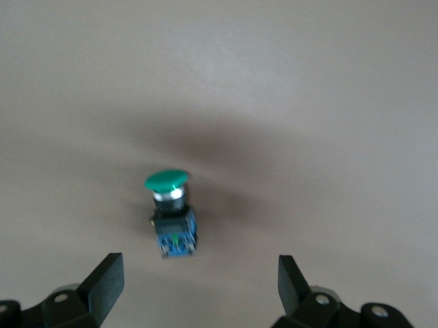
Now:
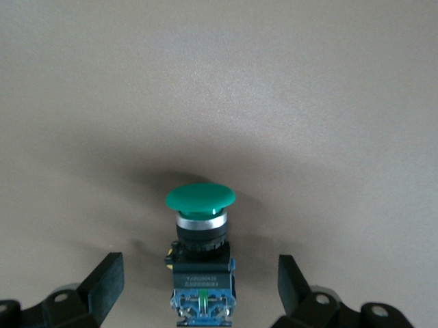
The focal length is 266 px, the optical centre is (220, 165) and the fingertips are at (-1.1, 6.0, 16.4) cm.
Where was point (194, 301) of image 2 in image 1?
[169, 241]
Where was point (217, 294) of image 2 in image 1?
[183, 235]
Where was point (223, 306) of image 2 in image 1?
[188, 242]
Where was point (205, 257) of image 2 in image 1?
[172, 215]
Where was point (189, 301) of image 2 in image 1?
[167, 241]
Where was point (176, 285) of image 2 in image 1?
[157, 232]
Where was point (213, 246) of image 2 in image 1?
[177, 209]
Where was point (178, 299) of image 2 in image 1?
[160, 241]
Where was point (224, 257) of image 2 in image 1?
[184, 214]
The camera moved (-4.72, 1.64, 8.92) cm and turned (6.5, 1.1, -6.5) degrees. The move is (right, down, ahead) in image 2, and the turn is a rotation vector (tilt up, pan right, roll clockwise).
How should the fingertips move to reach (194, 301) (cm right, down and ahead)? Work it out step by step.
Match in image 1: (169, 241)
Lens distortion: small
Corrected for the turn = (169, 241) rotated by (-6.5, -1.1, 6.5) degrees = (151, 268)
Disparity in x = 151 - 194 = -43 px
Pixels from centre = 151 - 220 = -69 px
Depth = (focal length * move right - pixels from centre * move ahead) / disparity = (266 * (-4.72) - (-69) * 8.92) / (-43) = (-1255.52 - (-615.48)) / (-43) = -640.04 / (-43) = 14.9 cm
Right of the camera = (x - centre x) * depth / focal length = (194 - 220) * 14.9 / 266 = -1.5 cm
Down from the camera = (y - centre y) * depth / focal length = (301 - 165) * 14.9 / 266 = 7.6 cm
From the fingertips = (right, down, depth) - fingertips = (-1.5, 7.6, 14.9) - (-1.1, 6.0, 16.4) = (-0.4, 1.6, -1.5) cm
Would closing now pinch that exact spot? maybe
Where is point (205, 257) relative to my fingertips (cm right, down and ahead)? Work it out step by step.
Match in image 1: (172, 215)
Lens distortion: small
Corrected for the turn = (172, 215) rotated by (-6.5, -1.1, 6.5) degrees = (158, 241)
Disparity in x = 158 - 205 = -47 px
Pixels from centre = 158 - 220 = -62 px
Depth = (focal length * move right - pixels from centre * move ahead) / disparity = (266 * (-4.72) - (-62) * 8.92) / (-47) = (-1255.52 - (-553.04)) / (-47) = -702.48 / (-47) = 14.9 cm
Right of the camera = (x - centre x) * depth / focal length = (205 - 220) * 14.9 / 266 = -0.8 cm
Down from the camera = (y - centre y) * depth / focal length = (257 - 165) * 14.9 / 266 = 5.2 cm
From the fingertips = (right, down, depth) - fingertips = (-0.8, 5.2, 14.9) - (-1.1, 6.0, 16.4) = (0.3, -0.8, -1.5) cm
Would closing now pinch that exact spot? yes
